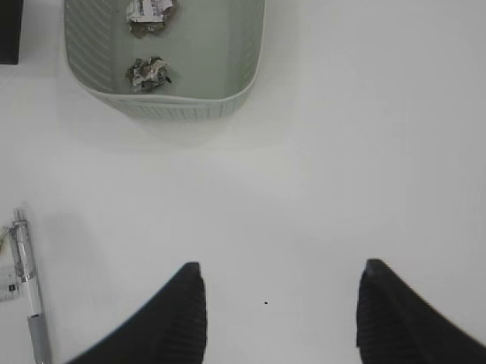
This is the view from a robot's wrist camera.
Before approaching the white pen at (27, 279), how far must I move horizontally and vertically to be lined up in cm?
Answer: 21.8 centimeters to the left, then 16.3 centimeters down
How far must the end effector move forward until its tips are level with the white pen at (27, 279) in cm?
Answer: 22.0 centimeters
